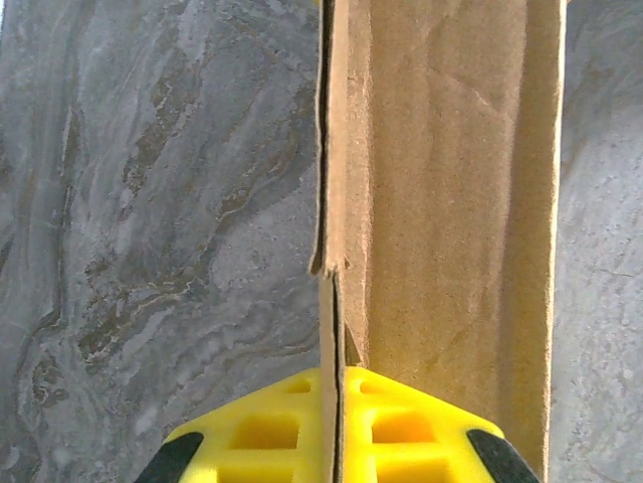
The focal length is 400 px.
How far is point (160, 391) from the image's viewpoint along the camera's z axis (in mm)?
322

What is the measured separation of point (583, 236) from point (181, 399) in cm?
30.6

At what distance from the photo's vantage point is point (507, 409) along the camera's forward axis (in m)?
0.16

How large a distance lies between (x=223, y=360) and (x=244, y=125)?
17.8 cm

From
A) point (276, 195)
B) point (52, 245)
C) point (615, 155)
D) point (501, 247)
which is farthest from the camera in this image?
point (52, 245)

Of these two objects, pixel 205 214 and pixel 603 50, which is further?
pixel 205 214

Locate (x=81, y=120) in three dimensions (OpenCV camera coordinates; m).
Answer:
(-0.219, -0.109, 0.350)

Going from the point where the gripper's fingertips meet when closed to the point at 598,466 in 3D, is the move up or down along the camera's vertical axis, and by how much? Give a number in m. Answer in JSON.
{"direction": "down", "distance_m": 0.090}

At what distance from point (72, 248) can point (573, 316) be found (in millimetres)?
395

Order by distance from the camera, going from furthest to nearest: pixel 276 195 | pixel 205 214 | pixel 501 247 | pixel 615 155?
pixel 205 214, pixel 276 195, pixel 615 155, pixel 501 247

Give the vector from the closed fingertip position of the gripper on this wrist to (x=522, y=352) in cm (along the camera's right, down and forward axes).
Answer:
(7.8, 1.0, 6.5)

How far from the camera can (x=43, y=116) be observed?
366 mm

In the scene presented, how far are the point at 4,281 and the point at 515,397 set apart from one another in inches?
18.02

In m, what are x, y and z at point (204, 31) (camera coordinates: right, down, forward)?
(-0.095, -0.164, 0.305)

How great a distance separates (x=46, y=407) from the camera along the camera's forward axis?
368 millimetres

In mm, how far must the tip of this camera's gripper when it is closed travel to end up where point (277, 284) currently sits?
195

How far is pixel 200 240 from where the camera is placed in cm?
30.7

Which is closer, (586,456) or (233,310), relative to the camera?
(586,456)

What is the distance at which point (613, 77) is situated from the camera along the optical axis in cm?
21.3

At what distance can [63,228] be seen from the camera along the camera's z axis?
1.176 feet

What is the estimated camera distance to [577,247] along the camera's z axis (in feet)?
0.72

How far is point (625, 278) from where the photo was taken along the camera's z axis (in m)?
0.21

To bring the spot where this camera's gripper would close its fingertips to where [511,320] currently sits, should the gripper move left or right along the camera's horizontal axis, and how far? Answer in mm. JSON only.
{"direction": "right", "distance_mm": 73}

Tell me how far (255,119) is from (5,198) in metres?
0.29

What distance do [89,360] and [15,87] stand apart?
0.27 meters

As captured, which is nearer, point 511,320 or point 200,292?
point 511,320

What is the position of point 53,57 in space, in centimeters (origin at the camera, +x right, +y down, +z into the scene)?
(-25.3, -17.1, 36.1)
